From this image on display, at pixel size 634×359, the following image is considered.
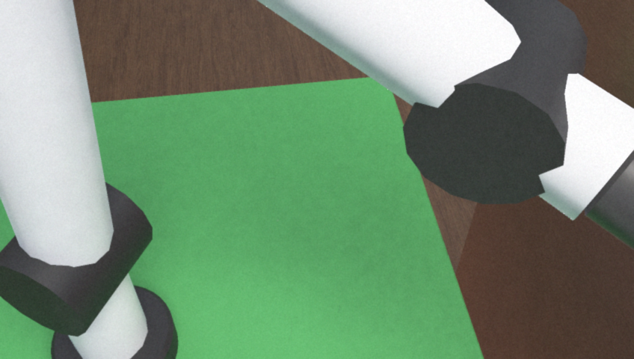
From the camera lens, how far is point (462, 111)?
307 millimetres

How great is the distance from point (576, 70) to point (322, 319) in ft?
1.194

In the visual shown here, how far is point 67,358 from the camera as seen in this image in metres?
0.545

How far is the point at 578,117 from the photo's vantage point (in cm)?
30.4

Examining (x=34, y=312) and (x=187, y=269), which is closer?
(x=34, y=312)

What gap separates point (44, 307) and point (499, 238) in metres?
0.759

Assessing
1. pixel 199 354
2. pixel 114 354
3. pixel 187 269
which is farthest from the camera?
pixel 187 269

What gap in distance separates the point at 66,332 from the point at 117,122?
1.242 feet

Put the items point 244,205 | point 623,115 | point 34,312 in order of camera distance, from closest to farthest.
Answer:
point 623,115 < point 34,312 < point 244,205

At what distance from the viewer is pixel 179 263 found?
0.652 metres

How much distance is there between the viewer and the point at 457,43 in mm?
287

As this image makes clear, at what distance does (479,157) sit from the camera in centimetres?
32.3

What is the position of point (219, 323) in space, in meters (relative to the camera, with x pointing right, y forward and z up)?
(-0.093, 0.607, -0.137)

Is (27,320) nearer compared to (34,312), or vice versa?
(34,312)

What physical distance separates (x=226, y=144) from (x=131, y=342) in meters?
0.294

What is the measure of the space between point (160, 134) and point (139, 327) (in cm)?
29.8

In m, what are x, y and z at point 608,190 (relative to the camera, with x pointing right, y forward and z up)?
(0.138, 0.303, -0.005)

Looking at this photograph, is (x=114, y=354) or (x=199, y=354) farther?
(x=199, y=354)

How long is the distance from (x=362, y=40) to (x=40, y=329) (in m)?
0.474

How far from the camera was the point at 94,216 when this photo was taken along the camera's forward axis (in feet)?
1.335

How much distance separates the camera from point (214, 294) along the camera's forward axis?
0.628m

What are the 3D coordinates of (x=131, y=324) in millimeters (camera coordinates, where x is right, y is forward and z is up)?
(-151, 524, -119)

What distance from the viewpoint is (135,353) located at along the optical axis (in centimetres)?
54.9
